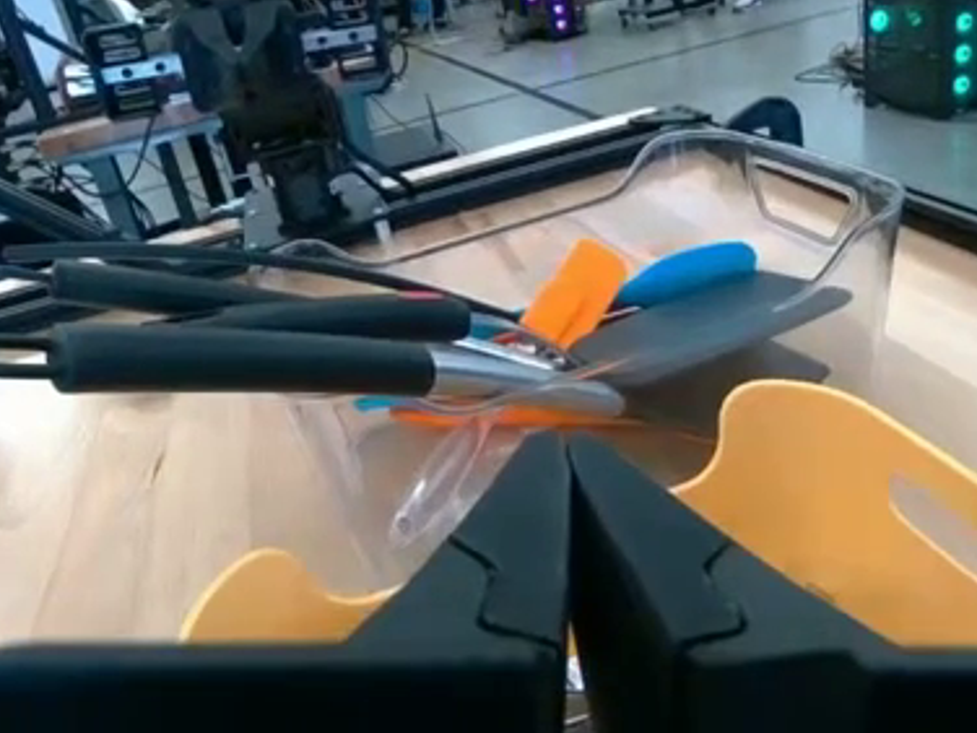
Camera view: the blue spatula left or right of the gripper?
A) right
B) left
A)
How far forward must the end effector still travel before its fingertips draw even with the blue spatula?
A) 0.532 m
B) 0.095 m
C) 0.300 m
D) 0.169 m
C)
